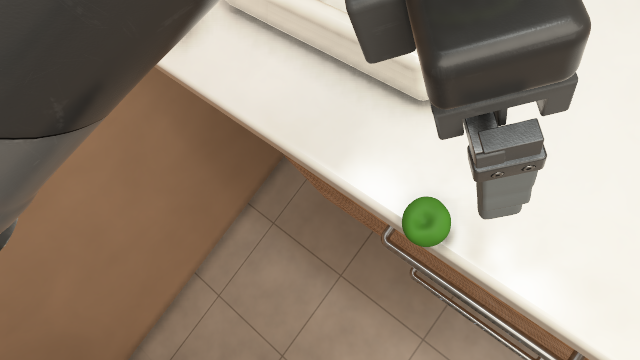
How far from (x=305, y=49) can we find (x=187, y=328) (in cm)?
117.8

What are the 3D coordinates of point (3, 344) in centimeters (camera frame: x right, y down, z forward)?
(-76.8, 39.9, 111.4)

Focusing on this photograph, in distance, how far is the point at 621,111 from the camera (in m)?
0.492

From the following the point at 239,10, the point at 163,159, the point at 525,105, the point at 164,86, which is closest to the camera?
the point at 525,105

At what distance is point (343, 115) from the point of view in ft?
1.956

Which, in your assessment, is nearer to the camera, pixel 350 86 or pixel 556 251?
pixel 556 251

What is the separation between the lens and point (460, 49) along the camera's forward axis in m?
0.134

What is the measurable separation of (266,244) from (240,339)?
0.309 m

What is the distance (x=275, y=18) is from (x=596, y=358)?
1.789ft

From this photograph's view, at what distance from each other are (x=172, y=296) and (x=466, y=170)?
1.295 m

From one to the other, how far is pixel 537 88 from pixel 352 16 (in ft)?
0.224

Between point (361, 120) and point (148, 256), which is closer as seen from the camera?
point (361, 120)

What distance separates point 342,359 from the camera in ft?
4.384

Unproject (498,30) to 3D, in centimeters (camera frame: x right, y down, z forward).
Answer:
(5.1, -4.3, 13.2)

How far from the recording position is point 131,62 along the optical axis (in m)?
0.107

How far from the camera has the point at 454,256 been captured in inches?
19.48

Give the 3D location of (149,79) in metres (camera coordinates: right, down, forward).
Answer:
(-0.387, -0.228, 1.043)

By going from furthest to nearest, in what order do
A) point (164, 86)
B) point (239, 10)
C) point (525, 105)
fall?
point (164, 86) → point (239, 10) → point (525, 105)

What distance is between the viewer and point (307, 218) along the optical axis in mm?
1524

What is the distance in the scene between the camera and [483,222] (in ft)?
1.629

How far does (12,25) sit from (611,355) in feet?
1.655

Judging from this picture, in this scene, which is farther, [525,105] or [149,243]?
[149,243]

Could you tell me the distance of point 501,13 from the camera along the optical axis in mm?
134
